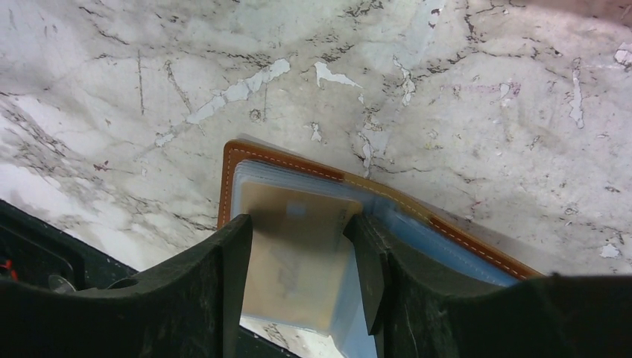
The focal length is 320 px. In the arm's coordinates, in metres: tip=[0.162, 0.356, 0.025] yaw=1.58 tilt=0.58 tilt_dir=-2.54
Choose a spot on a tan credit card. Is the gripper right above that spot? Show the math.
Tan credit card: at (301, 247)
Spot straight below the gripper: (303, 220)
Offset right in the picture: about -0.001 m
Offset up in the picture: about -0.014 m
Picture right, in the arm's axes = (cos(yaw), sin(yaw)) = (cos(1.58), sin(1.58)) = (-0.009, 1.000)
Picture up, in the arm's axes = (-sin(yaw), cos(yaw)) = (-1.000, -0.009)
Move = offset right * picture right + offset up * picture up = -0.001 * (-0.009, 1.000) + (-0.014) * (-1.000, -0.009) = (0.014, -0.001) m
New position = tip + move = (0.162, 0.356) + (0.014, -0.001) = (0.176, 0.355) m
Length of the move = sqrt(0.014^2 + (-0.001)^2) = 0.014 m
Lined up (within 0.02 m)? 0.014 < 0.02, so yes
